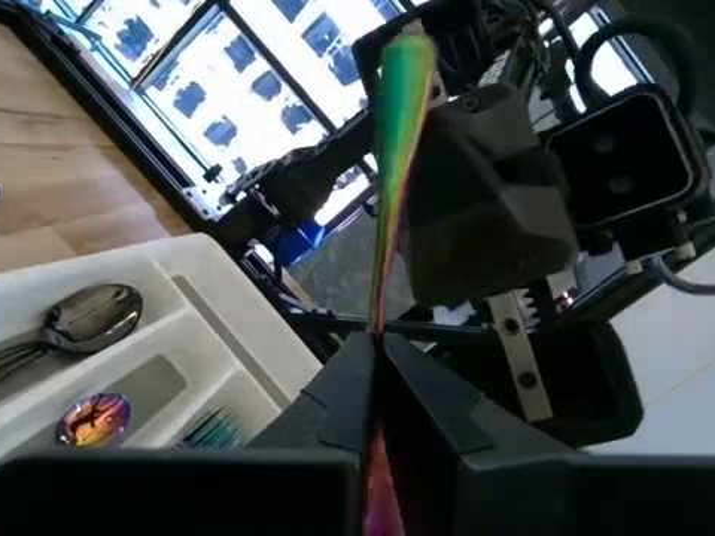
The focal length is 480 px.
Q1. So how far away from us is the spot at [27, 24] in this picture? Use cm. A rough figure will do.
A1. roughly 55 cm

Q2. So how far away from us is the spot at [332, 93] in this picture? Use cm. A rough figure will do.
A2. roughly 330 cm

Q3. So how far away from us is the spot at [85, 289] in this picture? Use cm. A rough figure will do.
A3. roughly 32 cm

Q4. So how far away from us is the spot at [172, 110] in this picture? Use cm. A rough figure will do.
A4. roughly 323 cm

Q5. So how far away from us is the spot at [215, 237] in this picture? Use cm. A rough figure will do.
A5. roughly 60 cm

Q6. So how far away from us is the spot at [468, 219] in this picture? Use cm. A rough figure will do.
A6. roughly 16 cm

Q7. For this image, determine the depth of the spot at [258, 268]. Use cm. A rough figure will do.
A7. roughly 63 cm

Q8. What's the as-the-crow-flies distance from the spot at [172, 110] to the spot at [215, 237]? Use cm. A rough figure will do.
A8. roughly 304 cm

